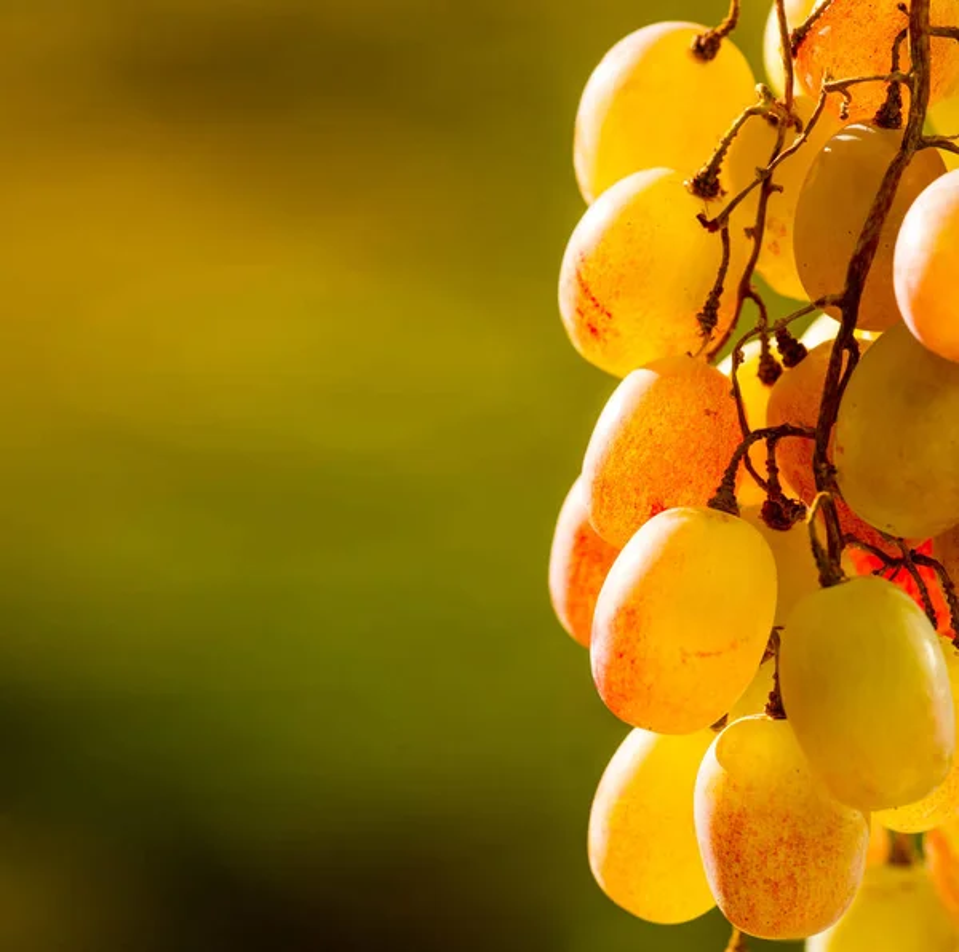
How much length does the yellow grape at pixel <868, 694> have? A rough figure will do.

22 mm

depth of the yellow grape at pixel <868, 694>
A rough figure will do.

173 mm

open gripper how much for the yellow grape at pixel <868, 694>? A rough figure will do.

16 mm

